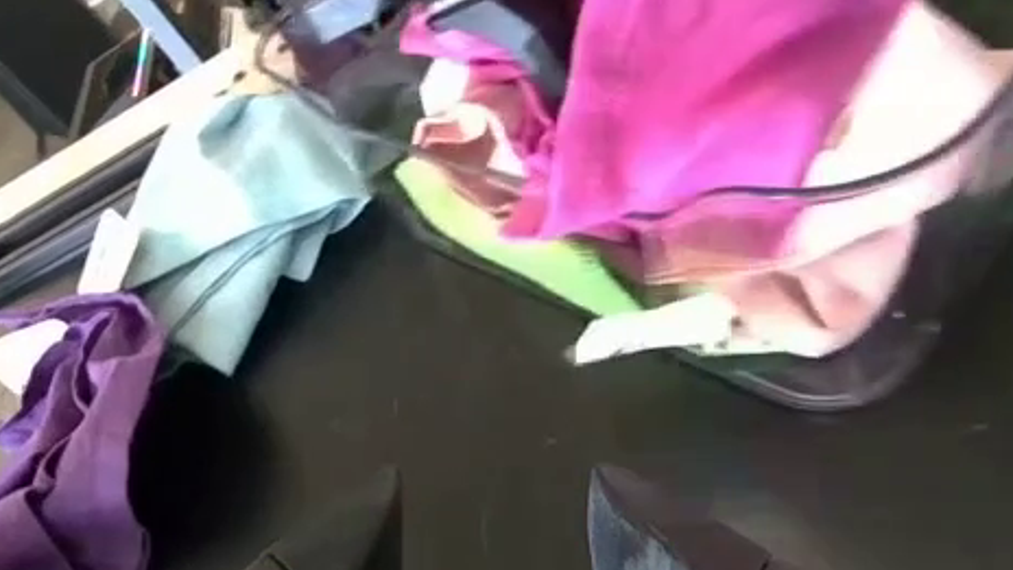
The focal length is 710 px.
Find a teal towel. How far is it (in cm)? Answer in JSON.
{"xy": [252, 188], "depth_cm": 33.7}
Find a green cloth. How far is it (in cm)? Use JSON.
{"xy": [553, 263], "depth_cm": 23.9}
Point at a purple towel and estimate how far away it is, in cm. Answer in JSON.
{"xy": [25, 564], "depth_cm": 26.8}
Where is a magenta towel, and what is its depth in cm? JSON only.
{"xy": [719, 62], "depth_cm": 18.7}
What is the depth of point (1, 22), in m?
2.765
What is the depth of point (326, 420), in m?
0.298
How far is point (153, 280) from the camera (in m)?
0.346
